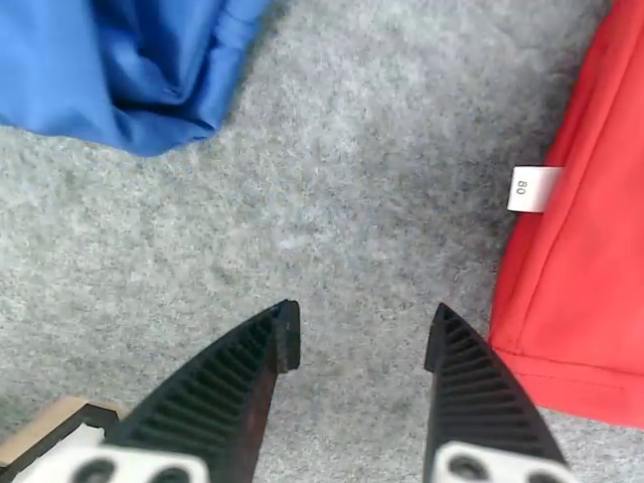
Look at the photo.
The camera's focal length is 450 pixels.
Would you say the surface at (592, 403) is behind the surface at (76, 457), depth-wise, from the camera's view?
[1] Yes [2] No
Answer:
1
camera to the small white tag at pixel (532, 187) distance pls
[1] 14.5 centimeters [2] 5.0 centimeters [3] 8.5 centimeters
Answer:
1
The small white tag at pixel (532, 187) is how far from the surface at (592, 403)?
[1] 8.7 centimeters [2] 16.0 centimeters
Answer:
1
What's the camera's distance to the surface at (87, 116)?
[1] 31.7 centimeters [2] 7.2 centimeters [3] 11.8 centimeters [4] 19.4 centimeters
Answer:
3
